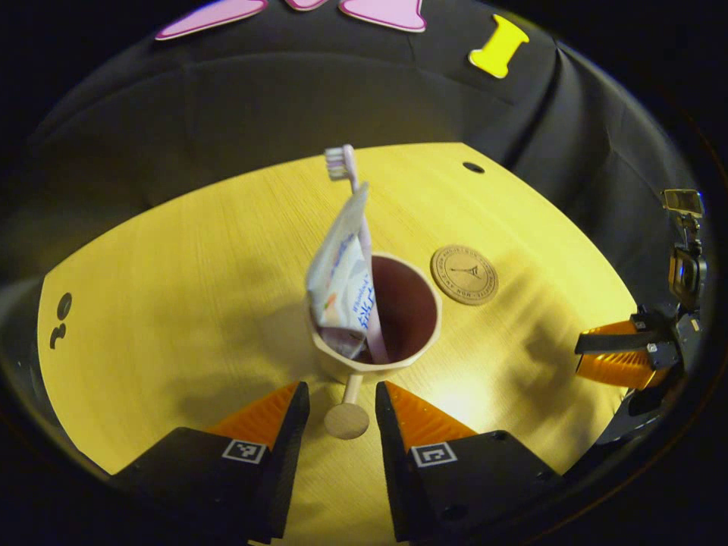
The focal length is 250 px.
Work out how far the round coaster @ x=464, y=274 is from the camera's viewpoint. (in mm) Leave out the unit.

268

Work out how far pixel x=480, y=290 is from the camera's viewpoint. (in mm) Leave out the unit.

258

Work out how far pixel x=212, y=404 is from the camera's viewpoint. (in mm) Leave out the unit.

145

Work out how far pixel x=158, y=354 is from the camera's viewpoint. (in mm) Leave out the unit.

155

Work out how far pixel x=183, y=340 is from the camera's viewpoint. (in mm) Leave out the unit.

170

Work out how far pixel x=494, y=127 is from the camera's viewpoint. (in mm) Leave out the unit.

488

